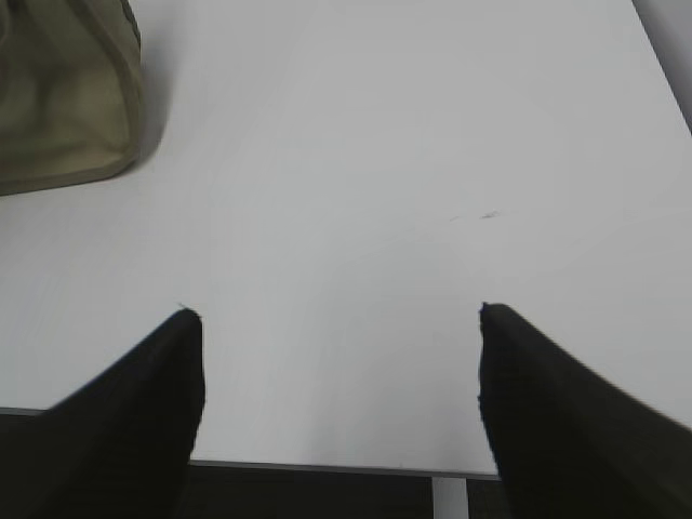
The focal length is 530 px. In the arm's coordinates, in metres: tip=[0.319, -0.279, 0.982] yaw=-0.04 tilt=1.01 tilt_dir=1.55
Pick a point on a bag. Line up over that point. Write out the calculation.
Bag: at (65, 97)
Where the gripper would land: (350, 500)
Gap right in the image ~ -0.221 m
Gap up in the image ~ 0.286 m
Image right, in the arm's axes = (cos(yaw), sin(yaw)) = (cos(-0.04), sin(-0.04)) = (0.999, -0.040)
Image up, in the arm's axes = (-sin(yaw), cos(yaw)) = (0.040, 0.999)
Move = gap right * image right + gap up * image up = -0.221 * (0.999, -0.040) + 0.286 * (0.040, 0.999) = (-0.209, 0.295) m
Goal = tip + move = (0.319, -0.279) + (-0.209, 0.295) = (0.110, 0.016) m
Distance to move = sqrt((-0.209)**2 + 0.295**2) = 0.362 m
Lined up to begin with (within 0.02 m)? 0.362 >= 0.02, so no
